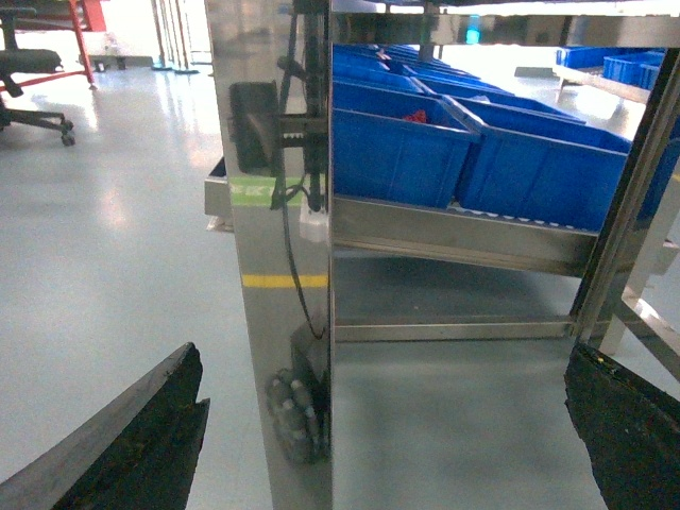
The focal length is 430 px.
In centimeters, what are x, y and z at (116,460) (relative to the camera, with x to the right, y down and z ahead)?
(-3.6, 3.1, 6.7)

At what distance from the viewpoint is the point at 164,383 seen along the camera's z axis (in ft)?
0.270

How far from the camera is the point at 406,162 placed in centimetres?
83.0

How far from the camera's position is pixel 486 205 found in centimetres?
89.3

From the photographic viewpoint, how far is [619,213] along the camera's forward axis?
0.789 m

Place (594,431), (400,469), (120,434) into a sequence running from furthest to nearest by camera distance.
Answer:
(400,469) > (594,431) > (120,434)

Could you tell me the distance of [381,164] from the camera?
831mm

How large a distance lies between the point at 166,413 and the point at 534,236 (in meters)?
0.900

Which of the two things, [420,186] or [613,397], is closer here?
[613,397]

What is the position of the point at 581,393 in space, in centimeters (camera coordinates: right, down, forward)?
(5.2, 2.9, 9.3)

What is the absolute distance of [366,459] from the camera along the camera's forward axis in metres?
0.714

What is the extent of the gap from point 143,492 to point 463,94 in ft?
5.233

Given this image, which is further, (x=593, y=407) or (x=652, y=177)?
(x=652, y=177)

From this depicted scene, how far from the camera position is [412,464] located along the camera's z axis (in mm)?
708

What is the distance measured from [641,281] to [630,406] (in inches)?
33.95

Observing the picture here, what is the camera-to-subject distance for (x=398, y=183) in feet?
2.802

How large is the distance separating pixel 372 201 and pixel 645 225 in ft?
1.584

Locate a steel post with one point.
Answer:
[281,266]
